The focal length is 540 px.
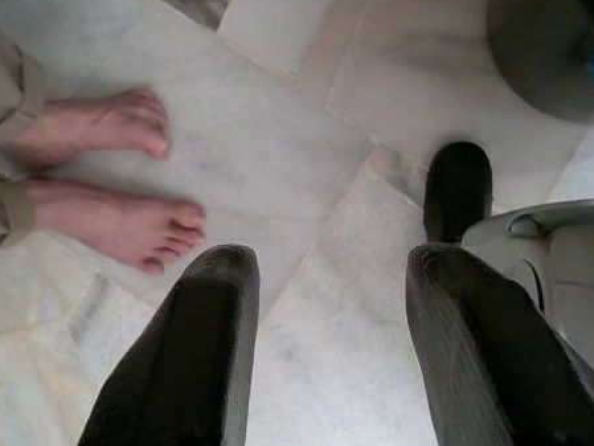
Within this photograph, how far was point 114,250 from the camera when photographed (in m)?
0.613

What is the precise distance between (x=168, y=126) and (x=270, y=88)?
13.2cm

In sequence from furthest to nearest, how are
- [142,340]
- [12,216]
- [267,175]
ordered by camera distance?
[267,175] → [12,216] → [142,340]

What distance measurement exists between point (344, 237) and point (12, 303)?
431 mm

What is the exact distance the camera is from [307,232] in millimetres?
623

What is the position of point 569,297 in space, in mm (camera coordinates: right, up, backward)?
(125, -34, -244)

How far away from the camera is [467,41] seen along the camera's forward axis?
59.0 centimetres

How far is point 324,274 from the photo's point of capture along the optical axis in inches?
24.44

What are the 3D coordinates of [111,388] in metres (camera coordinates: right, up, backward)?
(-0.023, -0.020, -0.065)

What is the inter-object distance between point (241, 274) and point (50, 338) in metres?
0.675

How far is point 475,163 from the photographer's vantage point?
56.5cm

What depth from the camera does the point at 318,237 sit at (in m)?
0.621

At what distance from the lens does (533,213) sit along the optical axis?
288 mm

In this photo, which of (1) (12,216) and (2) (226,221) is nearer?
(1) (12,216)

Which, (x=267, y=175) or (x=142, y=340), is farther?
(x=267, y=175)

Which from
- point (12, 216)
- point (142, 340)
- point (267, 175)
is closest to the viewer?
point (142, 340)

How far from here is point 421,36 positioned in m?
0.597

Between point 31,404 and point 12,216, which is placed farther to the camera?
point 31,404

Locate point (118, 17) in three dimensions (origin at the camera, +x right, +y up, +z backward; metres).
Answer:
(-0.220, 0.252, -0.649)

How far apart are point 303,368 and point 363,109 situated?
0.310 metres

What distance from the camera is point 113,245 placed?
60.9 cm

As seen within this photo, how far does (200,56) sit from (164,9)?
0.073 metres

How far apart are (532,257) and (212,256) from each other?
241 mm
